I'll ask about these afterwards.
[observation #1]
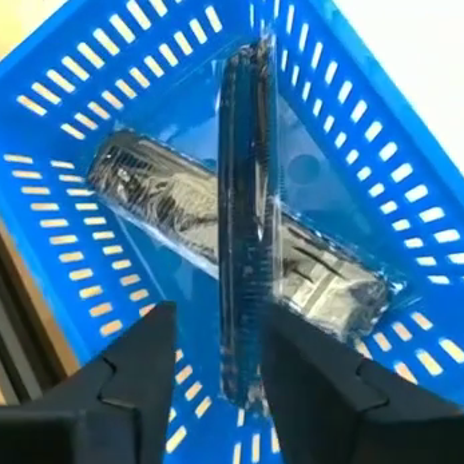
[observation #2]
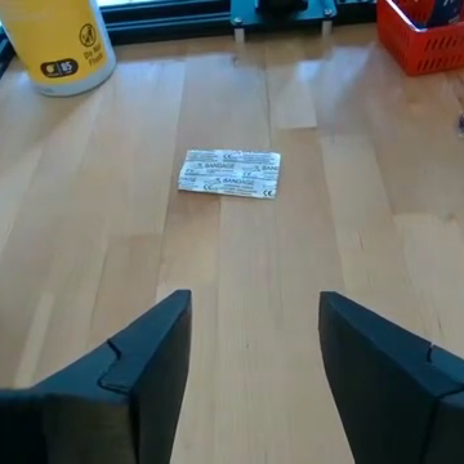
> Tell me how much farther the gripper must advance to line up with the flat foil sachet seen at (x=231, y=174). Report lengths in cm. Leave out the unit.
28.3
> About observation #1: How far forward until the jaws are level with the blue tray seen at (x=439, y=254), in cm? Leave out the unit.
2.1
